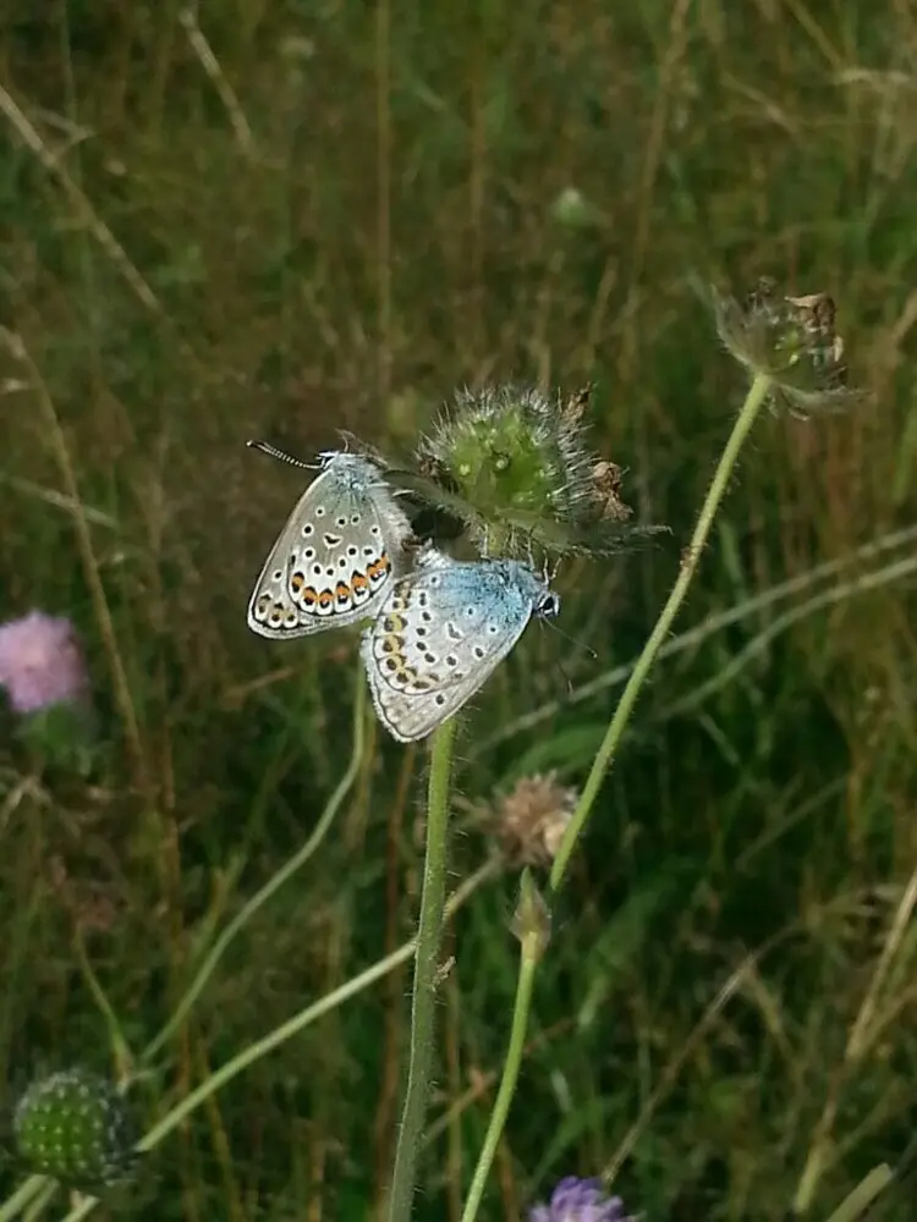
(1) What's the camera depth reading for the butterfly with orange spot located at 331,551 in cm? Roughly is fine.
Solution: ~20 centimetres
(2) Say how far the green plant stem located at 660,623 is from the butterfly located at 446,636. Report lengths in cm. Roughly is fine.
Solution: ~2 centimetres
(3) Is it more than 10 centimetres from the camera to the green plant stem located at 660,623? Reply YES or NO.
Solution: YES
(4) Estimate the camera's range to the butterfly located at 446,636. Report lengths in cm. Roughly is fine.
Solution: ~19 centimetres
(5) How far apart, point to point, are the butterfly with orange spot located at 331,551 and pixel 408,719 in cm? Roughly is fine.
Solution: ~2 centimetres
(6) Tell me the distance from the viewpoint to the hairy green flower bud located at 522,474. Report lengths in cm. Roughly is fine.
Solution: ~20 centimetres
